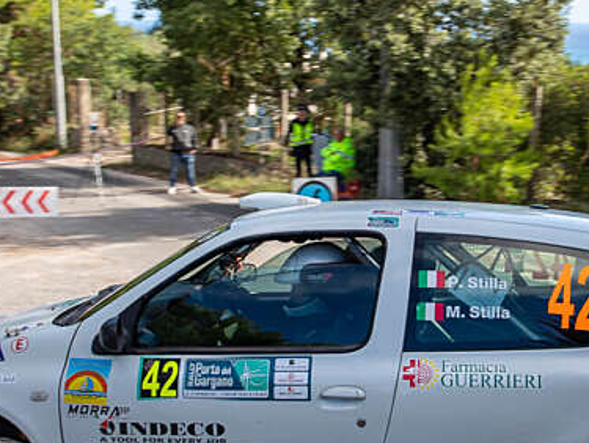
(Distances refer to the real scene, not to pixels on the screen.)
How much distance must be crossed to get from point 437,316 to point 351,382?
0.47 meters

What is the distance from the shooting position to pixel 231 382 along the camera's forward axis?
391 centimetres

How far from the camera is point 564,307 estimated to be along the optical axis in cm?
376

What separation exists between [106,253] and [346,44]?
4706 millimetres

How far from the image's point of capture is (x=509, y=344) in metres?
3.74

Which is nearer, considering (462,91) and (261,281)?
(261,281)

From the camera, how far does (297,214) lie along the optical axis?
14.2 feet

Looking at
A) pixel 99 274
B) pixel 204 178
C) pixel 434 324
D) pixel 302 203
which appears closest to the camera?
pixel 434 324

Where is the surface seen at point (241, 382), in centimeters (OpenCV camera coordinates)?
(-23, 70, 390)

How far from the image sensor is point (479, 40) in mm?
13053

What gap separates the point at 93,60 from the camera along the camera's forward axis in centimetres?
3858

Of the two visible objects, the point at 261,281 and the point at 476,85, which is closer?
the point at 261,281

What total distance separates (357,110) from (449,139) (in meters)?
2.06

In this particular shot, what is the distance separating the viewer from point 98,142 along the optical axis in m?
33.7

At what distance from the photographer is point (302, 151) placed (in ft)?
60.0

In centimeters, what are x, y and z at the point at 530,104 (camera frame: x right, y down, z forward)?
(378, -188, 1400)

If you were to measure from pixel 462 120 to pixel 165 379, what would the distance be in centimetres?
936

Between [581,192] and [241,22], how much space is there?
948 centimetres

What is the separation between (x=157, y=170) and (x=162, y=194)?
5783mm

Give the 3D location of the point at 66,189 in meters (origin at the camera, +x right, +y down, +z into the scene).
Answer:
(-5.26, -0.76, 21.00)

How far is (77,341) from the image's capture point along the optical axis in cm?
412

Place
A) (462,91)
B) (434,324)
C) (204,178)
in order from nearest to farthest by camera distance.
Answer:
(434,324), (462,91), (204,178)
